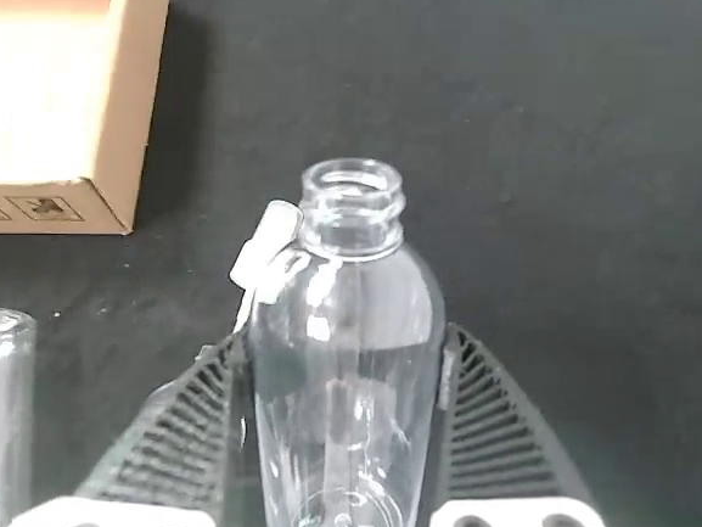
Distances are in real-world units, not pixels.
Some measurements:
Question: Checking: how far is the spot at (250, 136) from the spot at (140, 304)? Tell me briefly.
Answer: Best guess: 9.7cm.

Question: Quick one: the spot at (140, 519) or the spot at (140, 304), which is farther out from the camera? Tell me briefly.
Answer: Farther: the spot at (140, 304)

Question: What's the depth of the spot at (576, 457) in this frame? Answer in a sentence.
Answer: The depth is 22.6cm.

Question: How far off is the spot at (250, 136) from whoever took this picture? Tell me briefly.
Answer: Roughly 27.8cm from the viewpoint.

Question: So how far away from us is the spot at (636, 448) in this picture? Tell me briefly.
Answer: Close to 22.6cm.

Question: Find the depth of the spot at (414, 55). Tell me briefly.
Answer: Approximately 29.2cm.

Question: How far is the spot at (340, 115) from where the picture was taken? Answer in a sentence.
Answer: That's 28.1cm.

